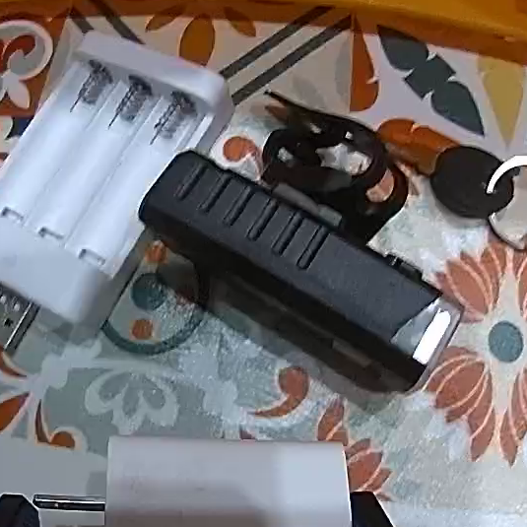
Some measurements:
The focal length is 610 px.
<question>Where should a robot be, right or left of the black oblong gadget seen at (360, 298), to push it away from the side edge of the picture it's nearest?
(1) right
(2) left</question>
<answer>(1)</answer>
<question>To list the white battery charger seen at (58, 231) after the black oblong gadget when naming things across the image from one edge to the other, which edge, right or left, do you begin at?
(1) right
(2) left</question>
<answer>(1)</answer>
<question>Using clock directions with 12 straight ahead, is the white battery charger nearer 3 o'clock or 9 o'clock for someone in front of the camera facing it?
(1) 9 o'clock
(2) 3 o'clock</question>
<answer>(2)</answer>
